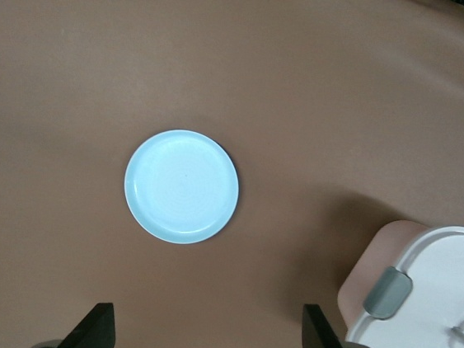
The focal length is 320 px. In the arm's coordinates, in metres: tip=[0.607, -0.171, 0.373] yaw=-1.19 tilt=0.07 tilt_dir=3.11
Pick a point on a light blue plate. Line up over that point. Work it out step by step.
Light blue plate: pixel (180, 175)
Where the gripper would land: (228, 205)
Gap right in the image ~ -0.078 m
Gap up in the image ~ 0.050 m
Image right, in the arm's axes = (cos(yaw), sin(yaw)) = (cos(-1.19), sin(-1.19)) = (0.372, -0.928)
Image up, in the arm's axes = (-sin(yaw), cos(yaw)) = (0.928, 0.372)
Move = gap right * image right + gap up * image up = -0.078 * (0.372, -0.928) + 0.050 * (0.928, 0.372) = (0.017, 0.091) m
New position = tip + move = (0.607, -0.171) + (0.017, 0.091) = (0.624, -0.080) m
Length of the move = sqrt(0.017**2 + 0.091**2) = 0.093 m
Lined up before moving (within 0.02 m)? 0.093 >= 0.02, so no
